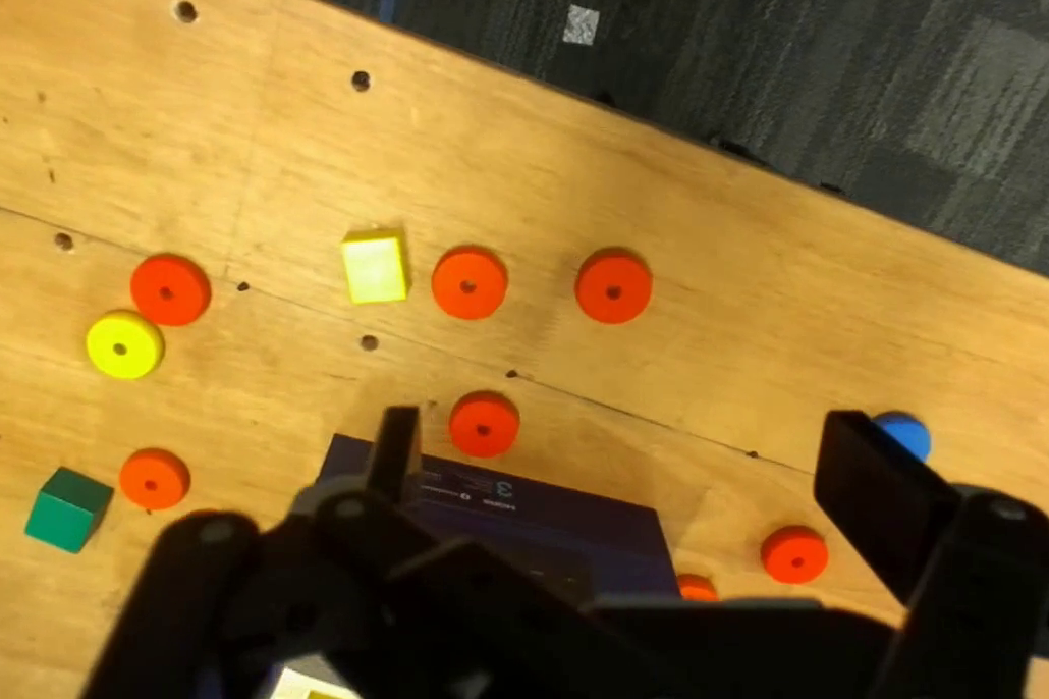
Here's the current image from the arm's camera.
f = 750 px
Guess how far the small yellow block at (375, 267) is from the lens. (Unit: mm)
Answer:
356
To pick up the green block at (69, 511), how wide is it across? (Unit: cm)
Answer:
3.6
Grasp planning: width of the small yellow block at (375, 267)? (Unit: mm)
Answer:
29
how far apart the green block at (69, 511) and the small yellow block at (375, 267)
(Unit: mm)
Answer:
228
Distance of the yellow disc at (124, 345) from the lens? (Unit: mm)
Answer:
386
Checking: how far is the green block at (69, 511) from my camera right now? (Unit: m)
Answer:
0.415
